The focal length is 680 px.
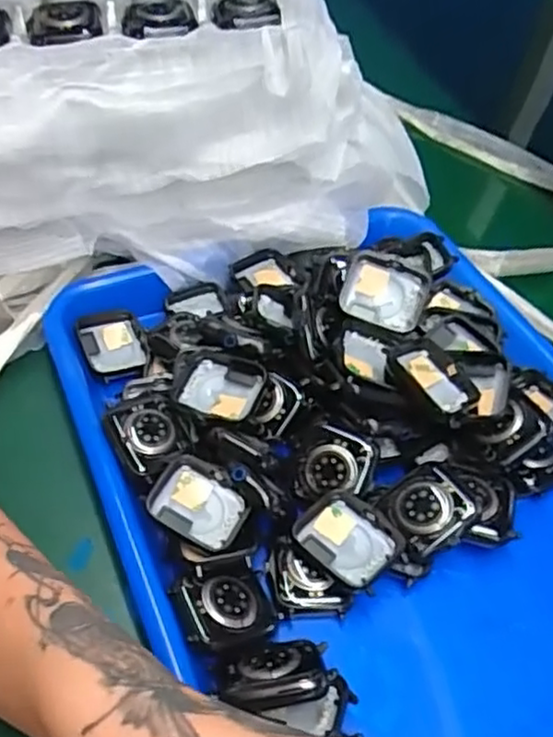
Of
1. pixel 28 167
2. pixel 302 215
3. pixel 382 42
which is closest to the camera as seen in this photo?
pixel 28 167

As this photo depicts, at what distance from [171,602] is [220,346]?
0.441 ft

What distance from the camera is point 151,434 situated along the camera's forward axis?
1.058 ft

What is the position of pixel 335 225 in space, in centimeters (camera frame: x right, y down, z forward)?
(3.3, -8.3, 42.1)

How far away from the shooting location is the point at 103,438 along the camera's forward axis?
0.33m

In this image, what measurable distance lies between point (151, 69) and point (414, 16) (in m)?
0.68

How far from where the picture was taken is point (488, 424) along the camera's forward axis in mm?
335

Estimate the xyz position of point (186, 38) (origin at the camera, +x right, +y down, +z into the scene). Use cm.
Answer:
(-4.8, -16.7, 36.7)

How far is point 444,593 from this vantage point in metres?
0.32

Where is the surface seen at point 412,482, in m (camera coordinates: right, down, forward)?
(0.062, 0.054, 0.323)

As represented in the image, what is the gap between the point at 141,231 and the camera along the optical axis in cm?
40.8

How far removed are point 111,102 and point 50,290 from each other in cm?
10.7

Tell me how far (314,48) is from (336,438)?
0.20 meters

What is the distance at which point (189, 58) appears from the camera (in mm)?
368

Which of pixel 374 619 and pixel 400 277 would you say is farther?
pixel 400 277

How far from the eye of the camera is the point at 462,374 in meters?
0.35

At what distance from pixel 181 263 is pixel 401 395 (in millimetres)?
160

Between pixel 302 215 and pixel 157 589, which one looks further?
pixel 302 215

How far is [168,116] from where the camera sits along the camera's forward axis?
1.205ft

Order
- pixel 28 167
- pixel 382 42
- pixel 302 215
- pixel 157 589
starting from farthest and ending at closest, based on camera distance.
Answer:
pixel 382 42 → pixel 302 215 → pixel 28 167 → pixel 157 589

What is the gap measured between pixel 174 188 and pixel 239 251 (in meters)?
0.06

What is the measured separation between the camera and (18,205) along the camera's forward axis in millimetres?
369

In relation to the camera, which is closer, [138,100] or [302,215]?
[138,100]
